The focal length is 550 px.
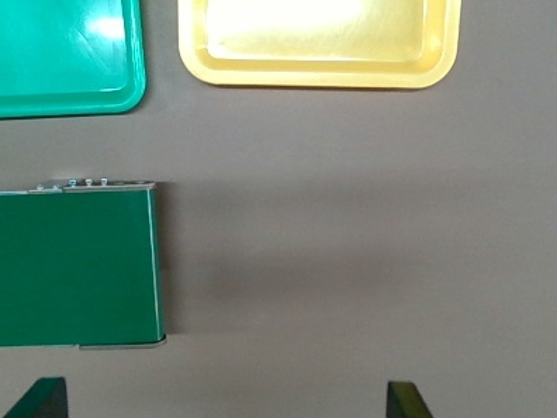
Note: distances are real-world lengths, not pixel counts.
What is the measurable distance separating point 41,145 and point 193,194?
0.532 feet

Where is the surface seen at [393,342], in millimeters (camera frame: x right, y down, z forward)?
(126, 147, 604)

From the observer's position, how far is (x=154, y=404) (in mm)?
612

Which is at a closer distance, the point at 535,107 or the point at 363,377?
the point at 535,107

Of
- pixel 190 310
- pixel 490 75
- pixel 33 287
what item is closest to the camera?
pixel 33 287

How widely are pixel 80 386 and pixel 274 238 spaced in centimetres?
27.5

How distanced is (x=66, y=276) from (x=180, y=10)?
27.4 centimetres

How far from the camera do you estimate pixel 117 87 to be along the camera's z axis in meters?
0.537

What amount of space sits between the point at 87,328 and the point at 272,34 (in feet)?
1.105

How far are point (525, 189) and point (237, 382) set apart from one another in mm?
374

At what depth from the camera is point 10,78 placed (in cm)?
53.3

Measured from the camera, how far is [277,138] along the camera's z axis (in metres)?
0.554

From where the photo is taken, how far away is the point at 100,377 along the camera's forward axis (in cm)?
60.3

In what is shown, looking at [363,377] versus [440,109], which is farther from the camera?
[363,377]

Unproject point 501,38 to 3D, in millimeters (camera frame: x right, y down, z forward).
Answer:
(222, -170, 540)

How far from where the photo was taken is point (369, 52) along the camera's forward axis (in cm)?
54.1

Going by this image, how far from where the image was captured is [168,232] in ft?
1.871

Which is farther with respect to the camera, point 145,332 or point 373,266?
point 373,266

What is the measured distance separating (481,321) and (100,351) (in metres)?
0.420

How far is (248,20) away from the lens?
53.0 cm

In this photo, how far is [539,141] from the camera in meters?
0.563

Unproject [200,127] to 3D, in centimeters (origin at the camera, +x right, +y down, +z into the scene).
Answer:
(-7.9, -8.3, 54.9)

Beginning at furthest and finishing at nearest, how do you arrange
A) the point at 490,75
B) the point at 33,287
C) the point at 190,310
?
the point at 190,310
the point at 490,75
the point at 33,287
